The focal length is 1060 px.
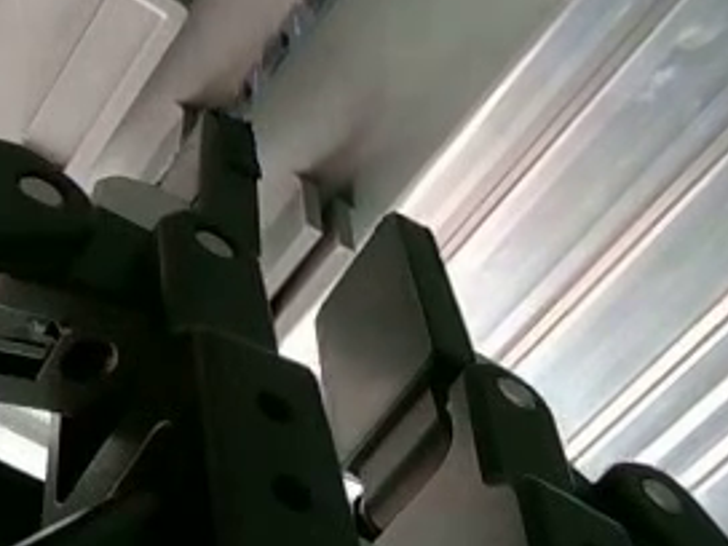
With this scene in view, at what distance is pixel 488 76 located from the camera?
26.7 centimetres

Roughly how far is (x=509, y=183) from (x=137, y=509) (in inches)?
8.56

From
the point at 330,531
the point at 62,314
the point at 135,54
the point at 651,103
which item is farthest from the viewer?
the point at 651,103

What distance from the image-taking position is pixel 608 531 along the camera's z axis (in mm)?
106

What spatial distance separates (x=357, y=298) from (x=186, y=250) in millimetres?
47

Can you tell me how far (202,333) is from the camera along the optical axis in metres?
0.10

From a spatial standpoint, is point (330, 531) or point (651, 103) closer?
point (330, 531)

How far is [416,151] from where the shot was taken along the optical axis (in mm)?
276

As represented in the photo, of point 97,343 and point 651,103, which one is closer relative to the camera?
point 97,343

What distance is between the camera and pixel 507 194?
290mm

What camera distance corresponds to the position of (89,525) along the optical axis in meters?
0.08

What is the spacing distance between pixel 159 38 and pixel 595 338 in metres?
0.15

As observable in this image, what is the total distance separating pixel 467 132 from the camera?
0.916 ft

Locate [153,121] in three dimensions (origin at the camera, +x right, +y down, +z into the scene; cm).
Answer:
(-5.3, -3.8, 26.2)

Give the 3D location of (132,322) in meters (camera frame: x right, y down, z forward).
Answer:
(-0.024, 0.005, 0.109)

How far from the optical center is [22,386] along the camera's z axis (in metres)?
0.11

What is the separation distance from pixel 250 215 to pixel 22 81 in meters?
0.14

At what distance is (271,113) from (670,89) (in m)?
0.10

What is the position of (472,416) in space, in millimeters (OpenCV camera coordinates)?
(12, 16, 123)

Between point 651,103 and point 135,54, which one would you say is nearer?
point 135,54

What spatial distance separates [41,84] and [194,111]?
3.8cm

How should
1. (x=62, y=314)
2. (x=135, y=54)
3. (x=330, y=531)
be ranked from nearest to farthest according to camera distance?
1. (x=330, y=531)
2. (x=62, y=314)
3. (x=135, y=54)

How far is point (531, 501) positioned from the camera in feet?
0.34
